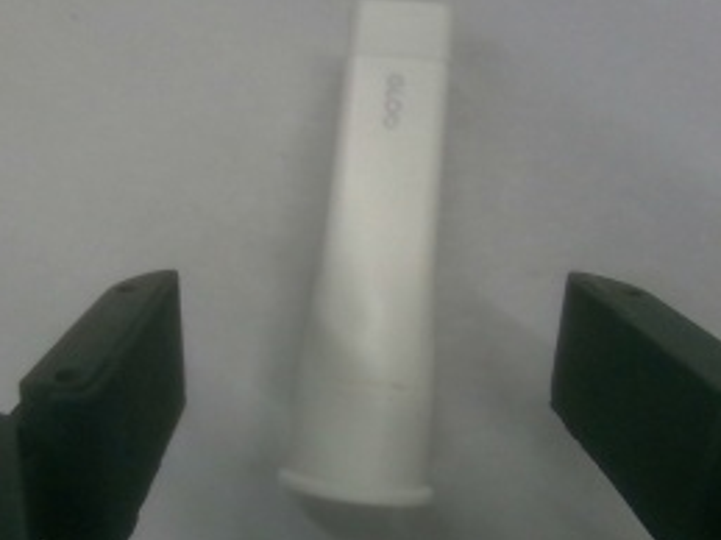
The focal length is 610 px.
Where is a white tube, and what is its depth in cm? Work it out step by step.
Pixel: (377, 268)
Edge pixels: (354, 503), (376, 0)
Apparent size = sqrt((376 - 354)**2 + (503 - 0)**2) = 503 px
Physical size ~ 8.8 cm
Distance from the camera = focal length * physical size / apparent size = 610 * 8.8 / 503 = 10.7 cm
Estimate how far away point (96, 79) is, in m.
0.136
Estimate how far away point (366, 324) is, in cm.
10.0
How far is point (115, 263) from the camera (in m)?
0.129
